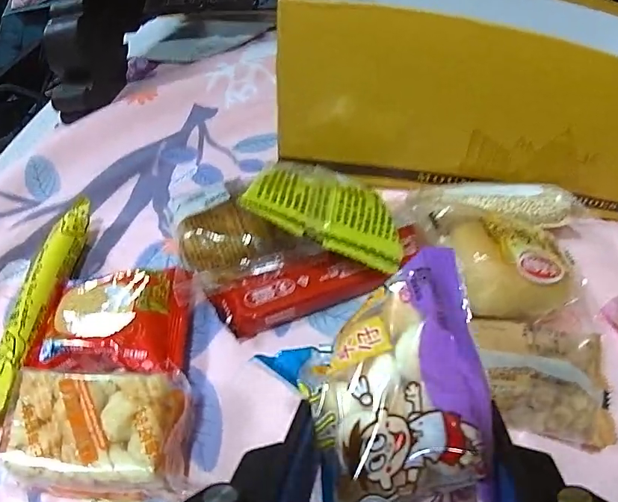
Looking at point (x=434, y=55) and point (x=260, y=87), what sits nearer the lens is point (x=434, y=55).
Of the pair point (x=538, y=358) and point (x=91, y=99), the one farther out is point (x=91, y=99).
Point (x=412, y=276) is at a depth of 11.4 centimeters.
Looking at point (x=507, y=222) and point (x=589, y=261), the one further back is point (x=589, y=261).
